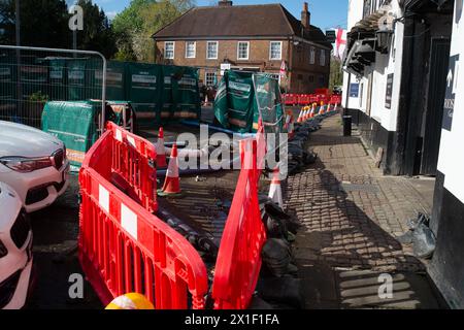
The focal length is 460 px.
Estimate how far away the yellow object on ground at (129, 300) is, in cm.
202.3
